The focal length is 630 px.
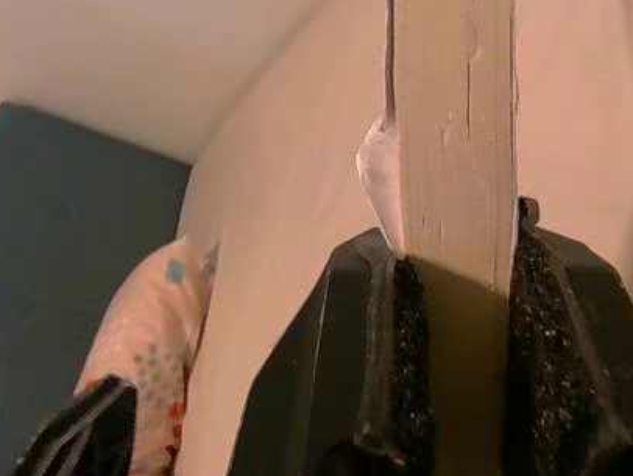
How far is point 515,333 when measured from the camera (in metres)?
0.076

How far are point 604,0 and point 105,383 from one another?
411 mm

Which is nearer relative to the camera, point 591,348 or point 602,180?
point 591,348

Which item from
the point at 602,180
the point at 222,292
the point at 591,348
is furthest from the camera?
the point at 222,292

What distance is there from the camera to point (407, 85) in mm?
82

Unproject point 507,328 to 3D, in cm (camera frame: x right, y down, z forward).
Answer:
(2.4, 1.1, 7.8)

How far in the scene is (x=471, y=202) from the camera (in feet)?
0.257

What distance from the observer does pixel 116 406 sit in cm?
26.6

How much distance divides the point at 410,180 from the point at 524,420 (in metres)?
0.032

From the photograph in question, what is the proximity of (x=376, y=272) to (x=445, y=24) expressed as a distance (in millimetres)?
34

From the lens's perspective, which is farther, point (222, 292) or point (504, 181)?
point (222, 292)

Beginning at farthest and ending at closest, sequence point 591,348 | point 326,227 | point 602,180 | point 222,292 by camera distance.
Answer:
point 222,292
point 326,227
point 602,180
point 591,348

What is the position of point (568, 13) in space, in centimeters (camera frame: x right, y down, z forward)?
(19.9, -17.7, 46.6)

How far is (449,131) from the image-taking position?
79mm

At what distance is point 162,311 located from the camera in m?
1.083

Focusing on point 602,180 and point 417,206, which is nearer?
point 417,206

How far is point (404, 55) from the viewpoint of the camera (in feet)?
0.271

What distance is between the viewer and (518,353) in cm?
7.4

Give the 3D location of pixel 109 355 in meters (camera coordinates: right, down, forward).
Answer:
(-0.326, 0.185, 1.062)

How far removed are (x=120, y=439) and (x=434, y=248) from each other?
0.725 ft

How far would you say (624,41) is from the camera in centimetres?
40.6

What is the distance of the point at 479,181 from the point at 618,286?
2.1 cm

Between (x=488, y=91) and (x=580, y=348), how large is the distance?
35 millimetres
